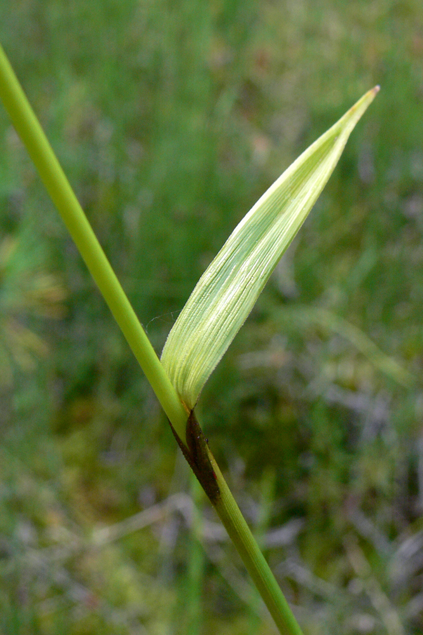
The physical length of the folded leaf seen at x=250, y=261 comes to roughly 32 mm.
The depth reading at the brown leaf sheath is 60 mm.
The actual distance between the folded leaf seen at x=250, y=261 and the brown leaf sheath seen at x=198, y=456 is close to 17 mm.
